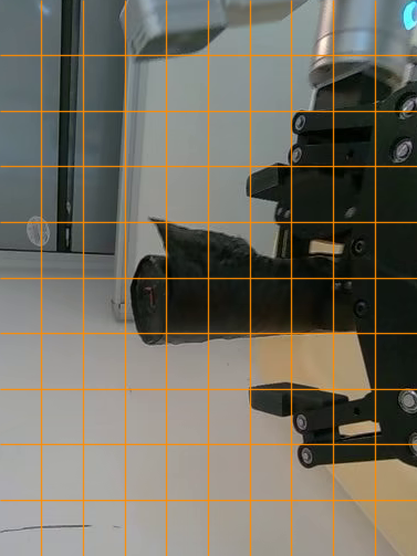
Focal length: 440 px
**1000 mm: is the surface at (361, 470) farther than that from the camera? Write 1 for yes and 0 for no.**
0

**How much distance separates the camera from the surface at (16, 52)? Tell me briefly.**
Looks like 933 mm.

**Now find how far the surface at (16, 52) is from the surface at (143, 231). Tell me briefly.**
I'd say 497 mm.

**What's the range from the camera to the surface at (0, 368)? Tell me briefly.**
It's roughly 630 mm from the lens.

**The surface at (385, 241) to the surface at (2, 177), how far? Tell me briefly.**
1038 mm or so.

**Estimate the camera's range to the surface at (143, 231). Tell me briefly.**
About 796 mm.

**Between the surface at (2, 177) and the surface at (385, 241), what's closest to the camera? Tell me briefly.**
The surface at (385, 241) is closer.

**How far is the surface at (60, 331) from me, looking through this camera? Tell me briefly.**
Around 764 mm.

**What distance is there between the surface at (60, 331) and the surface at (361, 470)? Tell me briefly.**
I'd say 546 mm.

